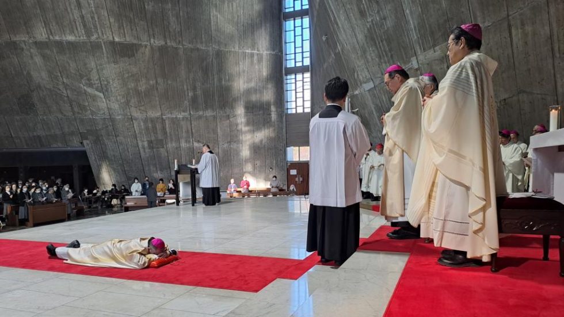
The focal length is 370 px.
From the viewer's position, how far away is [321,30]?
13555 millimetres

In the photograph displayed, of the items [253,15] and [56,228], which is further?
[253,15]

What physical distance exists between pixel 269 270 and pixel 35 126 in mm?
16813

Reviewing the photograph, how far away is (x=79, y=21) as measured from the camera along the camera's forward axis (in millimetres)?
14914

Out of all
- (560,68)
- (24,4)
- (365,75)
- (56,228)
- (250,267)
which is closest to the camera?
(250,267)

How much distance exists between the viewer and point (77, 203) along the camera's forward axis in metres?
14.8

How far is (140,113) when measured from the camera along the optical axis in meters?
16.4

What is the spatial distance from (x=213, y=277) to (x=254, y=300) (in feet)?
3.23

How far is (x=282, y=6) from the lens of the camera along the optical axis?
18.5 m

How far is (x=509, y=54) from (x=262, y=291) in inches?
201

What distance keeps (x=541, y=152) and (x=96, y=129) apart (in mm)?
16797

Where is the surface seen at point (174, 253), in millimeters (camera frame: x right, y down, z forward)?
(-1169, 1034, 4055)

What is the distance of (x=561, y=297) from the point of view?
1.84m

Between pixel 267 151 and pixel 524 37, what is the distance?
13274 millimetres

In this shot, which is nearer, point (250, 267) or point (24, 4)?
point (250, 267)

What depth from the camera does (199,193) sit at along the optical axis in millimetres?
14766

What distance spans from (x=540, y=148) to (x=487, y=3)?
271 cm

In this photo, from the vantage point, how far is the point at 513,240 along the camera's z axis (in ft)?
10.5

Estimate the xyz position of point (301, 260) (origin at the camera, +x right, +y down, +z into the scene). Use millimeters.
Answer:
(206, 1054, 3854)

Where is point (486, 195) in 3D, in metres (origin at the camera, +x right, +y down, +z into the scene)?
(1.22, 0.22, 2.23)

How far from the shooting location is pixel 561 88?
4949 mm

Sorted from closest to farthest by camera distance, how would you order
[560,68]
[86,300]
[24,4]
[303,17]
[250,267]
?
[86,300]
[250,267]
[560,68]
[24,4]
[303,17]

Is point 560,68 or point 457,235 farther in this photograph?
point 560,68
